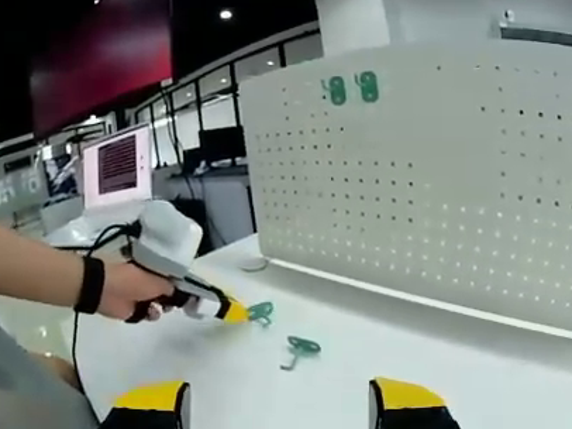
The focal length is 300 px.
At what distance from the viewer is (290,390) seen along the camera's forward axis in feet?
0.917

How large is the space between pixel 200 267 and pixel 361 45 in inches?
101.58

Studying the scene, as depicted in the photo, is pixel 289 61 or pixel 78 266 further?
pixel 289 61

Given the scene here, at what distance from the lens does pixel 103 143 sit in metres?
0.807

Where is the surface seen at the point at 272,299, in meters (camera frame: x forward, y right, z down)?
(0.471, -0.022, 0.139)

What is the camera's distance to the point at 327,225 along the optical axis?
19.46 inches

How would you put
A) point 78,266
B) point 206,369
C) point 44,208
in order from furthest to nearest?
1. point 44,208
2. point 206,369
3. point 78,266

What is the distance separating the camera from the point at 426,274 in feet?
1.297

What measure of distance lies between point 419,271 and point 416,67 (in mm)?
286

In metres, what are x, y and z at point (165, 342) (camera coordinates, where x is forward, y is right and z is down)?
(0.377, -0.175, 0.181)

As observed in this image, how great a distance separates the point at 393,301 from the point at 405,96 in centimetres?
29.7

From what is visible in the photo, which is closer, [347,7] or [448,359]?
[448,359]

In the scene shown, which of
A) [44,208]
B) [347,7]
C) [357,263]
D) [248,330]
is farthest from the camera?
[44,208]

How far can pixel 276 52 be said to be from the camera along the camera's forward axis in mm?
3913

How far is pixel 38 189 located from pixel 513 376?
6.460 metres

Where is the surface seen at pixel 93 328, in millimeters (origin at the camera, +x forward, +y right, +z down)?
(411, -335, 189)

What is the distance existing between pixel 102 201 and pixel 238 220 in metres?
1.645

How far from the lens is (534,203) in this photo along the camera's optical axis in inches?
10.55

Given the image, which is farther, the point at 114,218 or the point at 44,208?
the point at 44,208

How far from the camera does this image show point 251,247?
70.6cm

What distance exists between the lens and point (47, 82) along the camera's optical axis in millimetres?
642

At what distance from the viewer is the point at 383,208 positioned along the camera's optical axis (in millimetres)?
417

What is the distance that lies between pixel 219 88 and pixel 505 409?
536.0 centimetres
